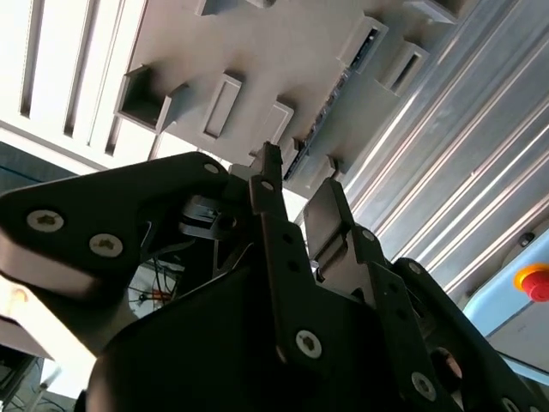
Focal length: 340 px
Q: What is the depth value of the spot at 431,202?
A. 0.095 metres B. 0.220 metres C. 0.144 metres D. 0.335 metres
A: D
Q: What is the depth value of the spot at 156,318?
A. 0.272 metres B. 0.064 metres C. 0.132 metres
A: B
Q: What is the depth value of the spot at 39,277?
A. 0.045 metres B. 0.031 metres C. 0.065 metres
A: C
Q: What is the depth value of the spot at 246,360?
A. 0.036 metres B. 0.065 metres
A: B
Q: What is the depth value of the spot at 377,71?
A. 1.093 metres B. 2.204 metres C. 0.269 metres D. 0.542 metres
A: C
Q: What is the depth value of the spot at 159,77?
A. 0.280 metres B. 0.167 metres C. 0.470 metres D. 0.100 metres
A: A
